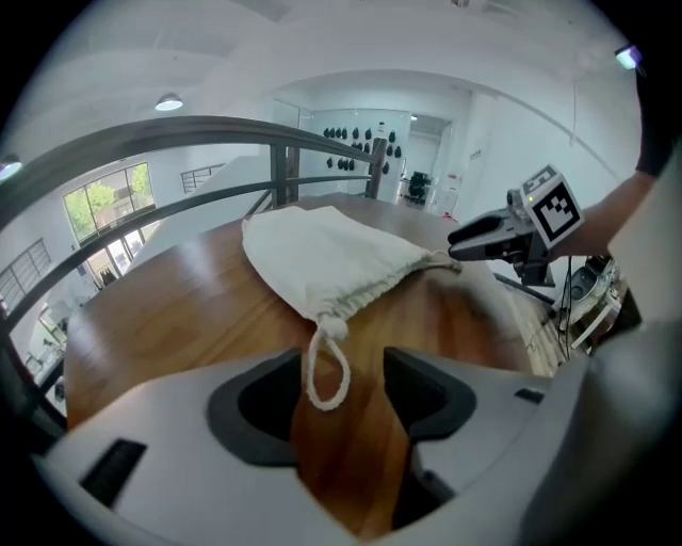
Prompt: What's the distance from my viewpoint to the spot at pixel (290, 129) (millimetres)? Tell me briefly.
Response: Looking through the camera, the spot at pixel (290, 129) is about 510 mm away.

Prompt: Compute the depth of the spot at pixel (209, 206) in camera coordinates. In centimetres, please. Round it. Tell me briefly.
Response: In this image, the depth of the spot at pixel (209, 206) is roughly 147 cm.

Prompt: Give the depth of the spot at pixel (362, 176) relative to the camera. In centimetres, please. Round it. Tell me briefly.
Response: Seen from the camera, the spot at pixel (362, 176) lies at a depth of 148 cm.

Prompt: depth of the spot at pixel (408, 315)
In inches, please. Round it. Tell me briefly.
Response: In this image, the depth of the spot at pixel (408, 315) is roughly 7 in.

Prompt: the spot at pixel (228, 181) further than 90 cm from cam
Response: yes

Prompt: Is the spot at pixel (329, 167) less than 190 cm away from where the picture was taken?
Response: no

